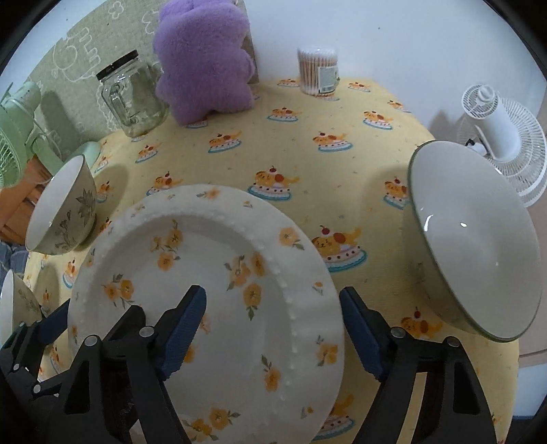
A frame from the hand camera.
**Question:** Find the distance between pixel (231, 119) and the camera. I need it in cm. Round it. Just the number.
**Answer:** 24

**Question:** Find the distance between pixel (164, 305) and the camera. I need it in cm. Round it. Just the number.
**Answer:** 14

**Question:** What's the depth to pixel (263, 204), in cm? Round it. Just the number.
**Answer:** 13

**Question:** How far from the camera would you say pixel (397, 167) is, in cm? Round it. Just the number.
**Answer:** 18

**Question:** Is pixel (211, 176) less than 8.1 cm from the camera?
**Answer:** no

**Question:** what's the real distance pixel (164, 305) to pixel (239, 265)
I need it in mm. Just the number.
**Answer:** 69

